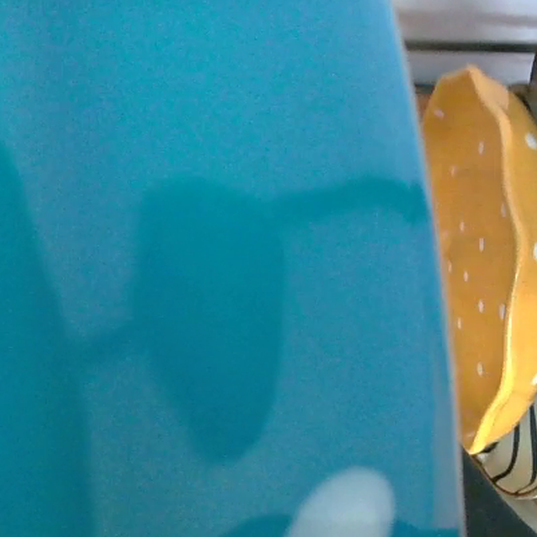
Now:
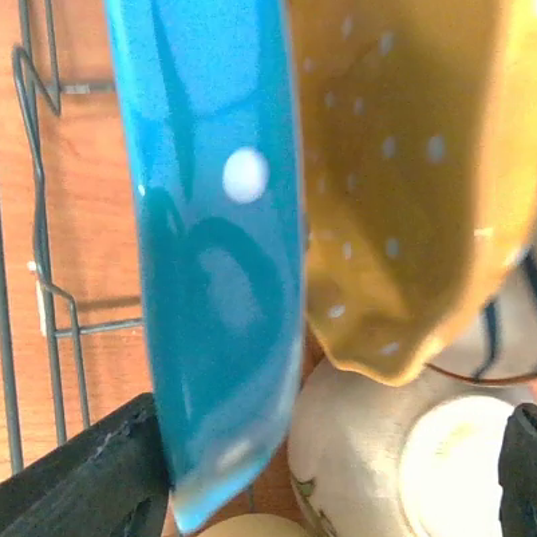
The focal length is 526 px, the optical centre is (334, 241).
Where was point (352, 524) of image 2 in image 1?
out of view
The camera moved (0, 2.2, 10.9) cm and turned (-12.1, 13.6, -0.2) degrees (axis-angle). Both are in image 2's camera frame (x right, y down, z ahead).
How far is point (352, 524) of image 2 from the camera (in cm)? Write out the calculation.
Match in image 1: out of view, so can't triangulate
Estimated depth ≈ 19.0 cm
